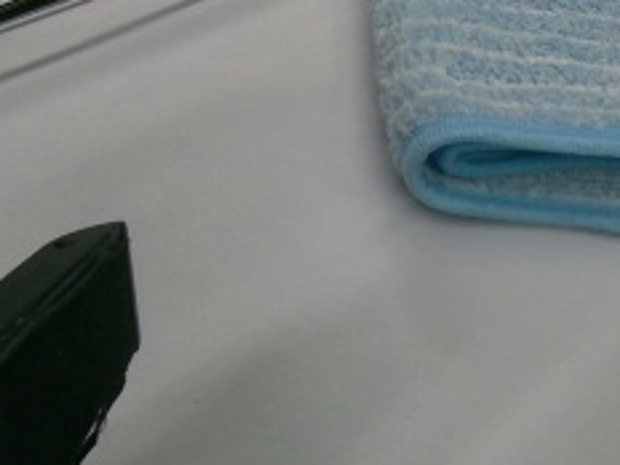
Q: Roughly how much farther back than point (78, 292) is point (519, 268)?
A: 0.079 meters
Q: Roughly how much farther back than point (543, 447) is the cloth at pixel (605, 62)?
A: 0.039 meters
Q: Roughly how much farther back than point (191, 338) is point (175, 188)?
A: 0.022 meters
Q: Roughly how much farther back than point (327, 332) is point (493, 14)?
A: 0.039 meters
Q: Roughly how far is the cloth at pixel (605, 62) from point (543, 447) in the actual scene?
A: 0.114 meters
